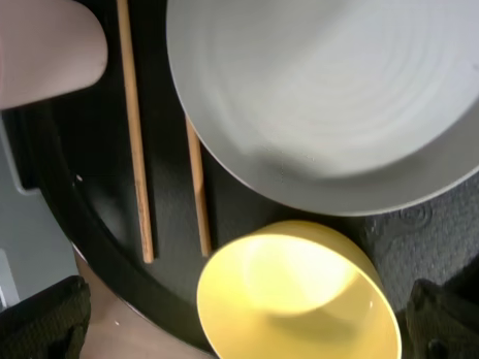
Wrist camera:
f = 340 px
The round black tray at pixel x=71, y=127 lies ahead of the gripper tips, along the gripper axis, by 19.0 centimetres.
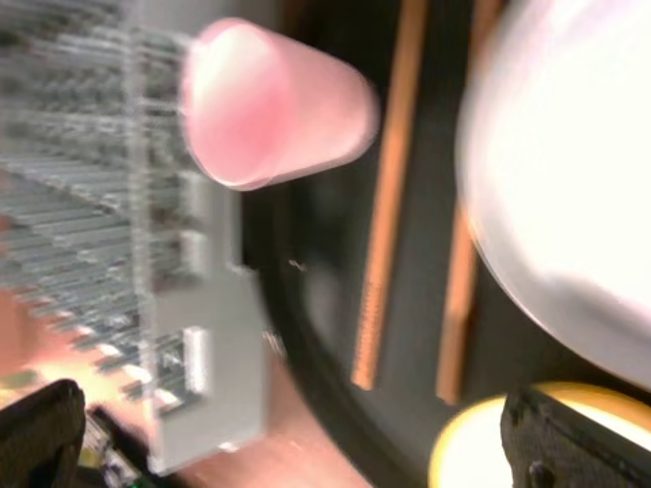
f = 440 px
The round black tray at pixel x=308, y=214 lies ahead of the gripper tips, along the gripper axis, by 21.0 centimetres.
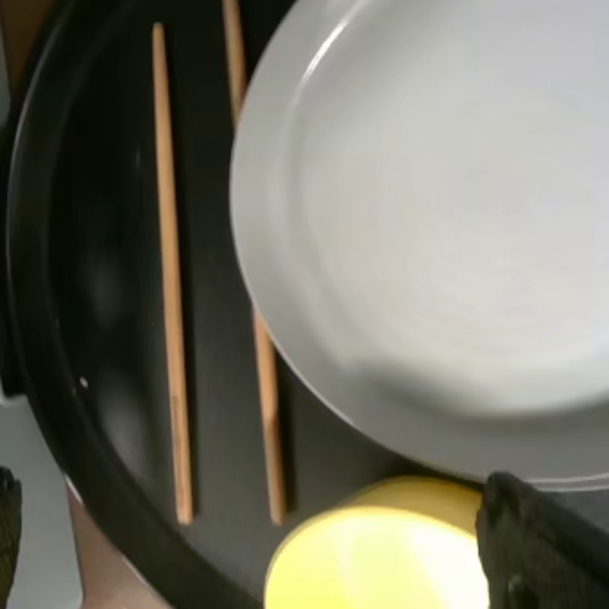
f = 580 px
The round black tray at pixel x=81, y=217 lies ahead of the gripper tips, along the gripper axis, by 21.2 centimetres.
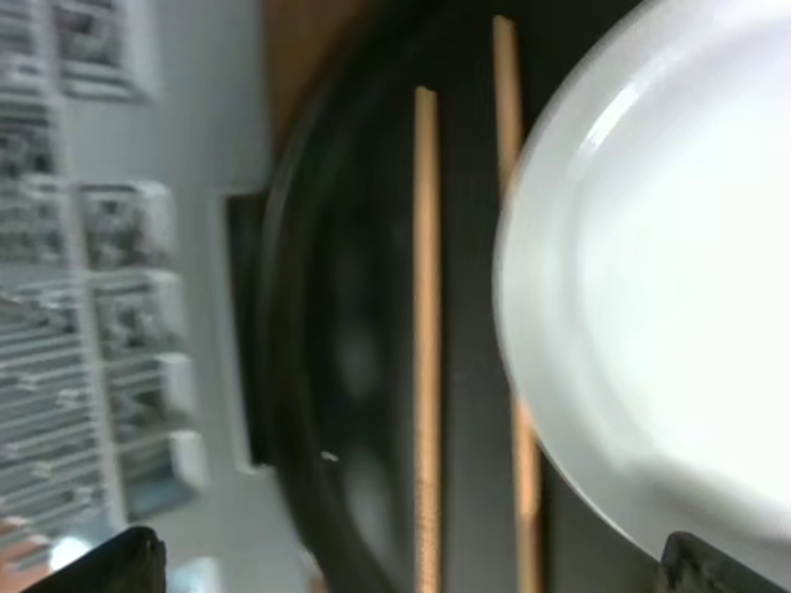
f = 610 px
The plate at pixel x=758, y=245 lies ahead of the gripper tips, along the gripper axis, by 10.5 centimetres.
